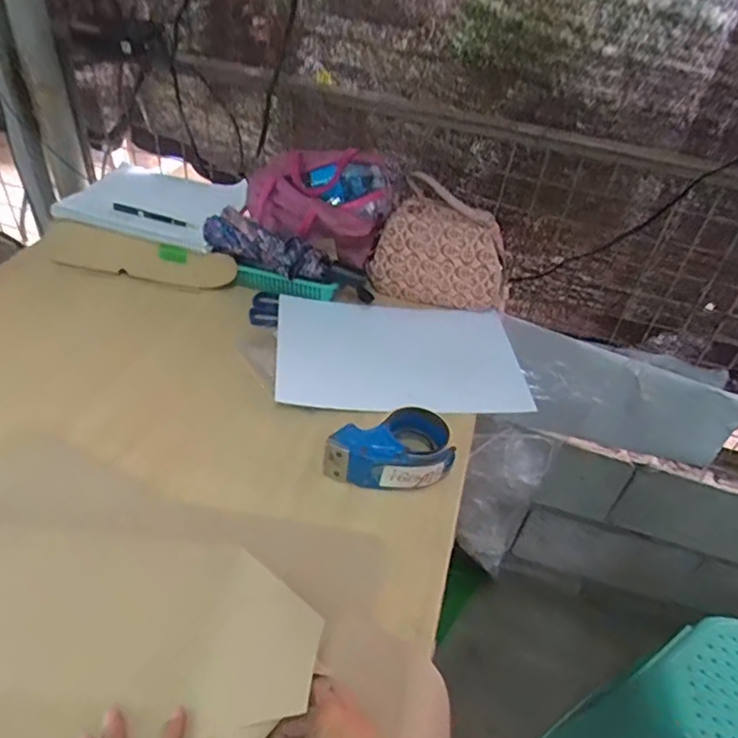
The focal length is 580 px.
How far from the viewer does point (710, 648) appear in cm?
93.5

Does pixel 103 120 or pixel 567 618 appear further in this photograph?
pixel 567 618

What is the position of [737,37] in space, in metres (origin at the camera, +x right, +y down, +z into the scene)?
(0.680, -0.612, 1.076)

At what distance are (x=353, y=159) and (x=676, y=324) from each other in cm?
75.8

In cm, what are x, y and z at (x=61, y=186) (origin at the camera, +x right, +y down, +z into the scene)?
(-64.3, -38.2, 122.0)

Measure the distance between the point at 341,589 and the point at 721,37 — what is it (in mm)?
1136

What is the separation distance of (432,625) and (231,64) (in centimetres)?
97.4

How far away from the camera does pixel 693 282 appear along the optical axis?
116.2cm

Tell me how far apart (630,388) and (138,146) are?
44.48 inches

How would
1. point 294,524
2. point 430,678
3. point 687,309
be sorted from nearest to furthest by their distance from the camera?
point 430,678 < point 294,524 < point 687,309

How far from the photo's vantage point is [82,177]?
47.93 inches

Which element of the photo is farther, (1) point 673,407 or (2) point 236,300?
(1) point 673,407

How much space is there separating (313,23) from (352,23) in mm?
68

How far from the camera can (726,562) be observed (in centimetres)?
149.2

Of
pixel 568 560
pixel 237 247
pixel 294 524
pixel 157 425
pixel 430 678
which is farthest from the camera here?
pixel 568 560

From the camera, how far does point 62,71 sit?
1.133 metres

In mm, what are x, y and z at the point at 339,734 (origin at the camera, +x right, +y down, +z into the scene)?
(-23, 283, 452)

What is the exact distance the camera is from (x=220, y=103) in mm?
1099

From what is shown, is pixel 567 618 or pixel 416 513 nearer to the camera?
pixel 416 513

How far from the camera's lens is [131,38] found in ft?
3.495

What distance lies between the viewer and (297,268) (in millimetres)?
994

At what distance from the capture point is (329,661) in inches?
22.68

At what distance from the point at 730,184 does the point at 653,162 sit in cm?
14.8
